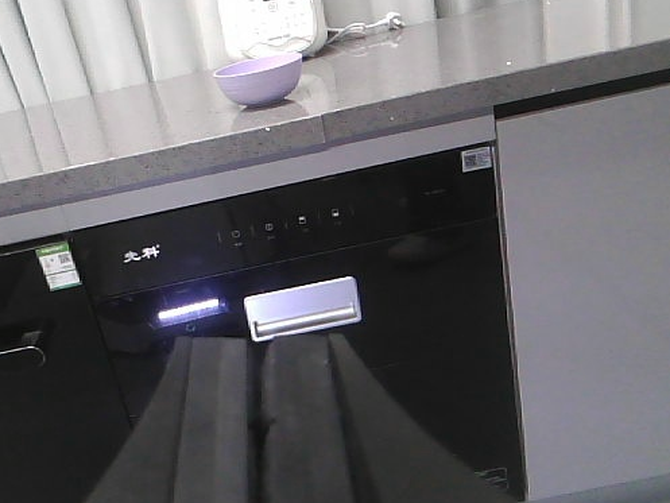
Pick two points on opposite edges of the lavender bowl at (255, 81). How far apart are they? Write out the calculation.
Real size ~ 11.7 cm
Edge pixels: (220, 88), (300, 74)
Apparent size = sqrt((300 - 220)**2 + (88 - 74)**2) = 81 px
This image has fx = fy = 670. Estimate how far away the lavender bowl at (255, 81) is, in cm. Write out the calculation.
Distance = focal length * real size / apparent size = 670 * 11.7 / 81 = 96.8 cm
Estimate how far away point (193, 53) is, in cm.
147.5
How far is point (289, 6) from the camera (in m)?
1.253
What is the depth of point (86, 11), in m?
1.445
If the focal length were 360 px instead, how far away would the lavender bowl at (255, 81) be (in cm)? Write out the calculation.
Distance = focal length * real size / apparent size = 360 * 11.7 / 81 = 52.0 cm
